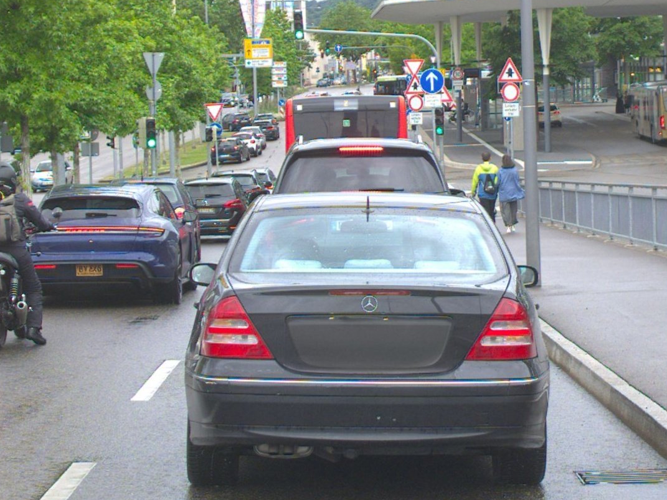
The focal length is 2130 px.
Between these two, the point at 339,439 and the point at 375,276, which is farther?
the point at 375,276

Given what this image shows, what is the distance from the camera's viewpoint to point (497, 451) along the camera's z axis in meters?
9.16

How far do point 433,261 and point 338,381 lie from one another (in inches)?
34.3

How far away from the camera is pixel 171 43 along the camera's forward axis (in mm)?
57400

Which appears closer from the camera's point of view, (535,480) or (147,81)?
(535,480)

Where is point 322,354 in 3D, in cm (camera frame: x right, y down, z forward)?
(-5, 44, 894)

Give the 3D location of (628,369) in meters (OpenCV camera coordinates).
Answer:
(2.00, 0.81, 14.46)

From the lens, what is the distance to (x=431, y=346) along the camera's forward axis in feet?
30.4

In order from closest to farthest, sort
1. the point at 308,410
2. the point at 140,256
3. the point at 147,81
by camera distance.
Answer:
the point at 308,410 → the point at 140,256 → the point at 147,81

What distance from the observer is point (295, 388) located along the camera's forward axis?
921 centimetres

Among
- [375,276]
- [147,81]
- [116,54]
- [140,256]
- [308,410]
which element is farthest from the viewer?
[147,81]

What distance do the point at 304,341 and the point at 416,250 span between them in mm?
631

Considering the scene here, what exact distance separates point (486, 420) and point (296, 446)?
836mm

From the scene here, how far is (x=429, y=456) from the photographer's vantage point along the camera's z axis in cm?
921

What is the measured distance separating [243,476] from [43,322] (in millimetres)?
9156

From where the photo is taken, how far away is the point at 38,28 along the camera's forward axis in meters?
39.6

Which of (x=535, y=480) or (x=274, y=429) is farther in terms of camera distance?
(x=535, y=480)

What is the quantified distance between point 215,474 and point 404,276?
127cm

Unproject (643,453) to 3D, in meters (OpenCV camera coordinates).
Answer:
(1.65, 1.07, 11.35)

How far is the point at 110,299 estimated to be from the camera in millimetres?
23665

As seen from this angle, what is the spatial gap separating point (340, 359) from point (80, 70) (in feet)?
102

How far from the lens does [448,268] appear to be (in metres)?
9.78

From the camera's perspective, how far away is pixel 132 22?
56.8 meters
